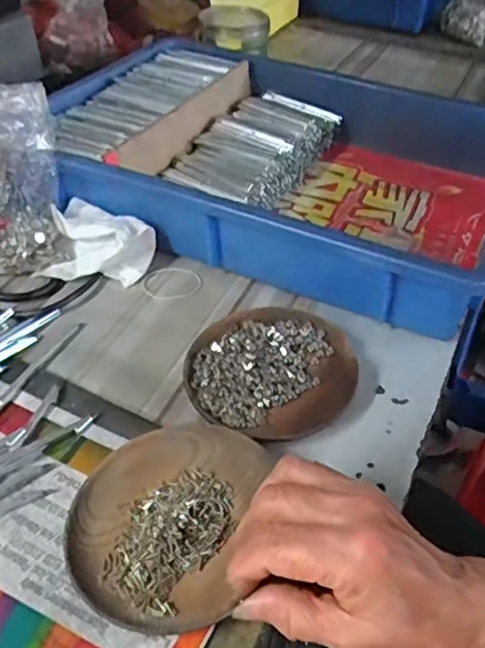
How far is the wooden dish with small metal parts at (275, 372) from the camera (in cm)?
40.5
